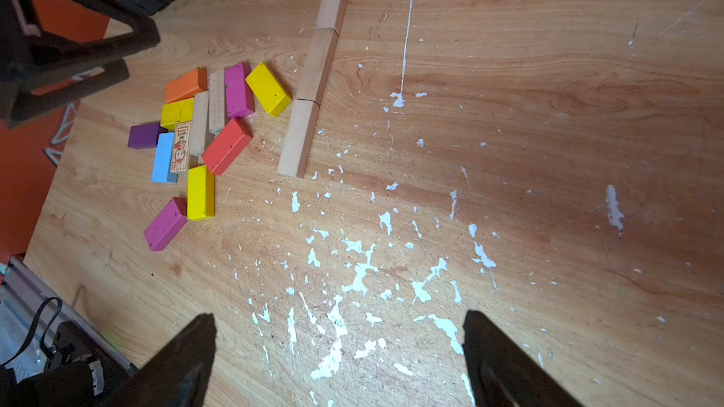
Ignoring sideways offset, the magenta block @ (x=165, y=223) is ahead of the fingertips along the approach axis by 21.2 centimetres.
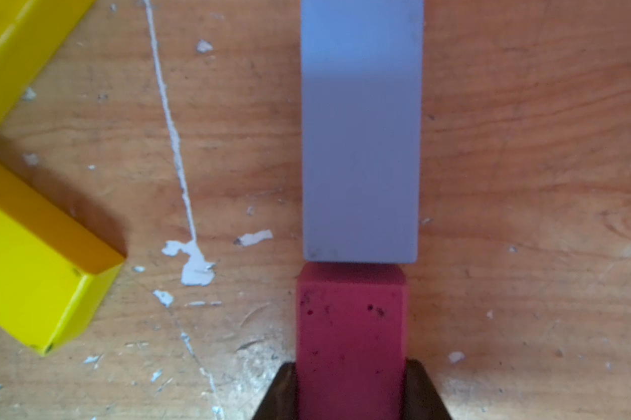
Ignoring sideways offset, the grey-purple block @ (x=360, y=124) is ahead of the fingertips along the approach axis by 1.5 centimetres.
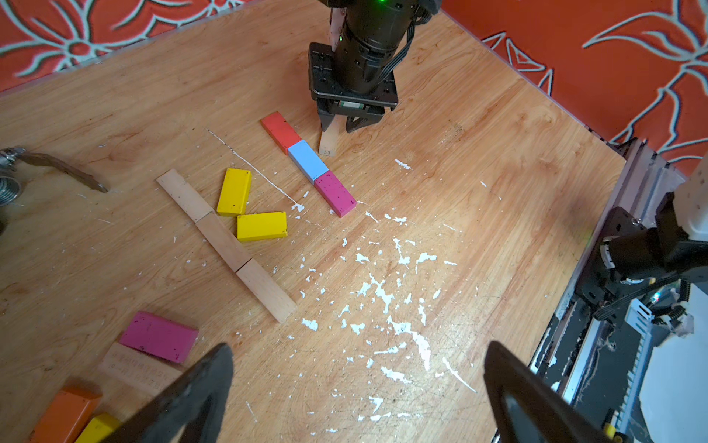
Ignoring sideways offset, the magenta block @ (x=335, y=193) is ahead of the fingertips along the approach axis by 25.3 centimetres.
